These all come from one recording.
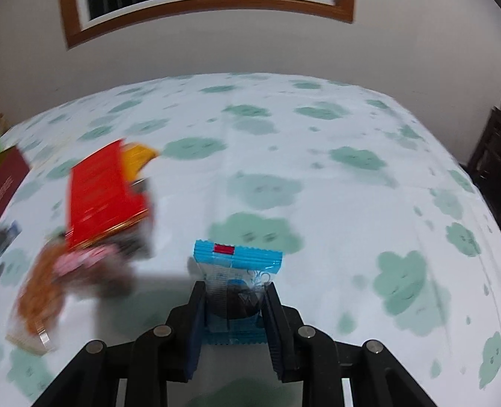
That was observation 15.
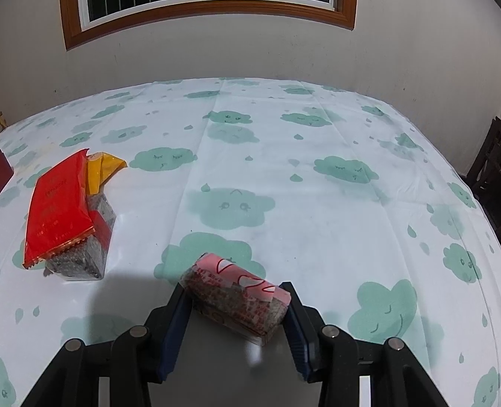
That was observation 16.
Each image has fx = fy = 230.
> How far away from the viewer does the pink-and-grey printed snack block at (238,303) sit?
approx. 91 mm
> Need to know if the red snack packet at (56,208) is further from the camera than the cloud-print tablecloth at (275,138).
no
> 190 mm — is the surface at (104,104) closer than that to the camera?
no
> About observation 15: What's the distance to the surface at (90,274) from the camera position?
approx. 102 mm
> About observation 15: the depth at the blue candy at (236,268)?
approx. 106 mm
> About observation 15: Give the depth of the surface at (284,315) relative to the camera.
approx. 85 mm
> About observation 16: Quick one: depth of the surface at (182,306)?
approx. 88 mm
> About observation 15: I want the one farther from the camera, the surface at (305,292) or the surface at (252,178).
the surface at (252,178)
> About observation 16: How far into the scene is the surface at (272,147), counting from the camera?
approx. 238 mm
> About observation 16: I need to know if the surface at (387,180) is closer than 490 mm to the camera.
yes
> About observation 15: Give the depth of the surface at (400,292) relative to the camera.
approx. 131 mm
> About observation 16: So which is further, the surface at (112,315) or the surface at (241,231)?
the surface at (241,231)
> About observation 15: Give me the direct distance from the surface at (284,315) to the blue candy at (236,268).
approx. 33 mm
